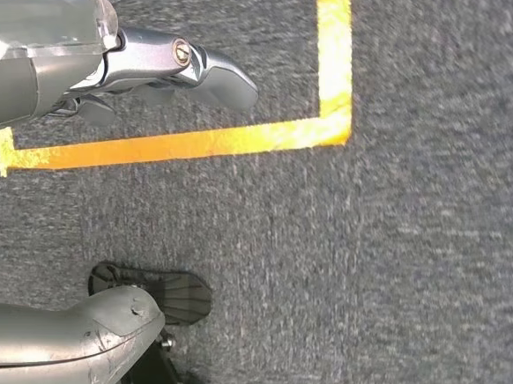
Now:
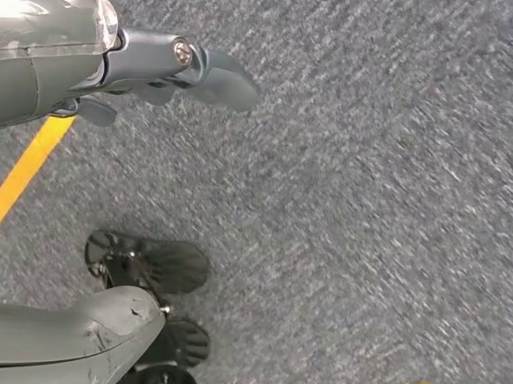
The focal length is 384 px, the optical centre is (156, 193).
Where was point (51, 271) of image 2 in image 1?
[54, 302]
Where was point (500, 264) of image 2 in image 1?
out of view
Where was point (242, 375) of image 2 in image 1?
out of view
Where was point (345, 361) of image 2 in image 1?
out of view
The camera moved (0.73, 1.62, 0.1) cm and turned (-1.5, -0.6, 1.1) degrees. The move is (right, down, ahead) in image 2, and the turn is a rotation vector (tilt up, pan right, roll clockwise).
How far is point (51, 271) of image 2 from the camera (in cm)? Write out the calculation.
Same point in image 1: (54, 302)
Lens distortion: small
With the camera's turn undone = (54, 302) rotated by (1.5, 0.6, -1.1) degrees = (61, 293)
Shift in y = 293 - 271 = 22 px
Pixels from centre = 293 - 193 = 100 px
Depth = (focal length · move down - pixels from centre · move ahead) / shift = (384 · 1.62 - 100 · 0.1) / 22 = (622.08 - 10) / 22 = 612.08 / 22 = 27.8 cm
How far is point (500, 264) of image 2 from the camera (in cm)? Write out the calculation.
Same point in image 1: out of view, so can't triangulate
Depth by eye ≈ 20.7 cm
